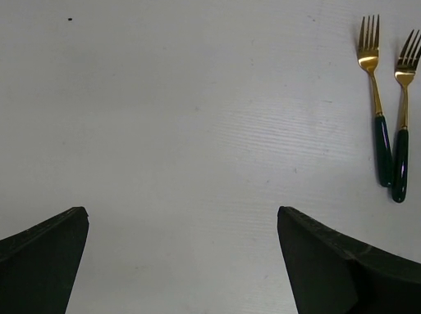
**Question:** How far would the fingers have to move in a straight line to touch the loose green-handled forks at (x=382, y=150)? [millimeters] A rough figure will do.
**Answer:** 308

